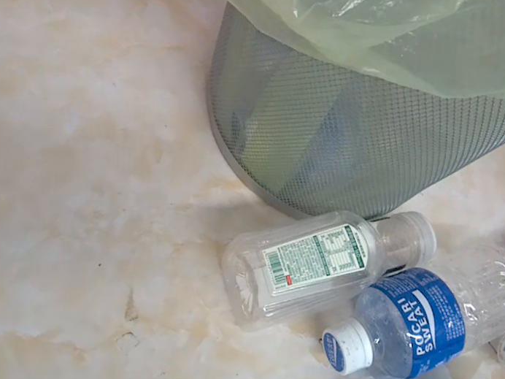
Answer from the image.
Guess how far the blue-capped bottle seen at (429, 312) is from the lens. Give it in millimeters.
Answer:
approximately 328 millimeters
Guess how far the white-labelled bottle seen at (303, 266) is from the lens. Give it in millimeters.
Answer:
approximately 324 millimeters
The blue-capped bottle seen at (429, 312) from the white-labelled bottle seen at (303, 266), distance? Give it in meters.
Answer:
approximately 0.090 meters
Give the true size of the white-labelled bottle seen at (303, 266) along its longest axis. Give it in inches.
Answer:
approximately 6.5 inches
